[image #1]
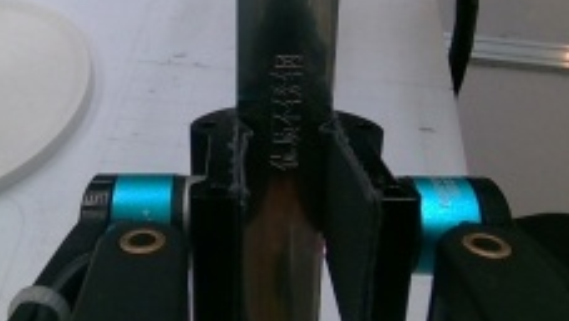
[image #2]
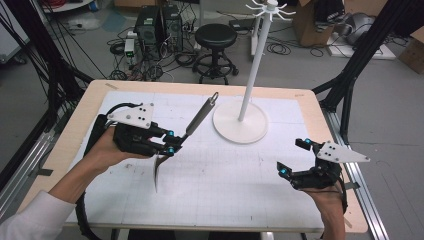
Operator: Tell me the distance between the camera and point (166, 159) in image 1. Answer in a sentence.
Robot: The camera is 36.3cm from point (166, 159) in image 1.
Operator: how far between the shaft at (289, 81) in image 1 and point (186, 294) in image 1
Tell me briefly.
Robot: Roughly 4.7cm.
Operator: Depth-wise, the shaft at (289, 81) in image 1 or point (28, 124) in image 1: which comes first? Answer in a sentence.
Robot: The shaft at (289, 81) in image 1 is in front.
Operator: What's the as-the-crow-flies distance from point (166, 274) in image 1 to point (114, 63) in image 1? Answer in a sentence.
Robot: I get 38.1cm.
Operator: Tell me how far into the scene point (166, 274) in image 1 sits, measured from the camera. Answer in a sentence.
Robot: The camera is 6.5cm from point (166, 274) in image 1.
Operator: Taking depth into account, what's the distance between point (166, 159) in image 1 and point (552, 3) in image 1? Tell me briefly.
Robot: Around 137.6cm, point to point.
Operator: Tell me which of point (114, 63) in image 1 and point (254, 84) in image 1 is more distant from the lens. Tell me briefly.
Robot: Looks like point (114, 63) in image 1.
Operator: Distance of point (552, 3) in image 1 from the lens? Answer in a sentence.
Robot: Point (552, 3) in image 1 sits about 143.8cm away.
